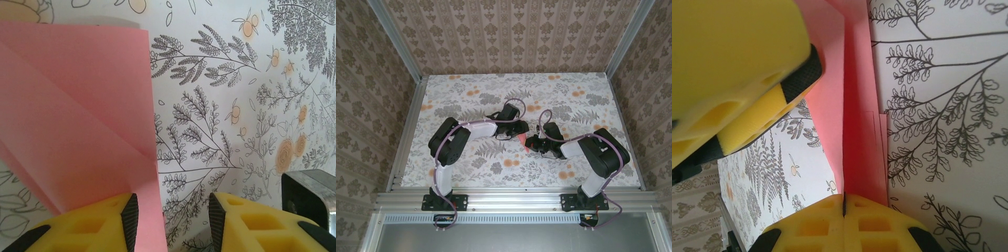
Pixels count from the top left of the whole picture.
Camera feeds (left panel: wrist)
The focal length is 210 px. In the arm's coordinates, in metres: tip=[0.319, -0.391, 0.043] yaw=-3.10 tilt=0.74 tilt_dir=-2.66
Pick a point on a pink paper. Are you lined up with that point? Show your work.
Pink paper: at (78, 115)
Going straight down, the gripper lands at: (149, 186)
Gap right in the image ≈ -0.032 m
Gap up in the image ≈ 0.040 m
Image right, in the arm's axes = (cos(yaw), sin(yaw)) = (cos(-3.10), sin(-3.10)) = (-0.999, -0.042)
Image up, in the arm's axes = (-sin(yaw), cos(yaw)) = (0.042, -0.999)
Move = gap right × image right + gap up × image up = -0.032 × (-0.999, -0.042) + 0.040 × (0.042, -0.999) = (0.034, -0.039) m
Goal = tip + move = (0.319, -0.391) + (0.034, -0.039) = (0.353, -0.430) m
Distance to move = √(0.034² + (-0.039)²) = 0.052 m
Lined up (within 0.02 m)? 0.052 ≥ 0.02, so no
